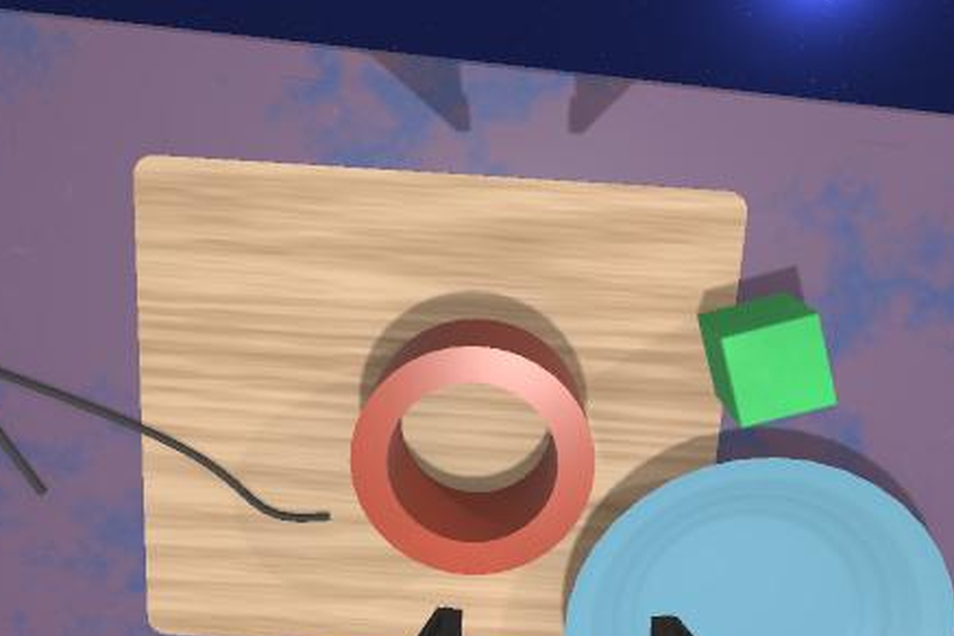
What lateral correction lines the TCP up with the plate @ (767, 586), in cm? Right 12.5 cm.
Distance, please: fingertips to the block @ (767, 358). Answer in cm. 22.1 cm.
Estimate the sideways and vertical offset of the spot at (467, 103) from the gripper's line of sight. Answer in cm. Left 3.0 cm, up 9.5 cm.
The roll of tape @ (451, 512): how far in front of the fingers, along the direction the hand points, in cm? 21.1 cm.
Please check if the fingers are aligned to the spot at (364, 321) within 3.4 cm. No.
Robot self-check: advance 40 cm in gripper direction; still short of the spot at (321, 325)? No.
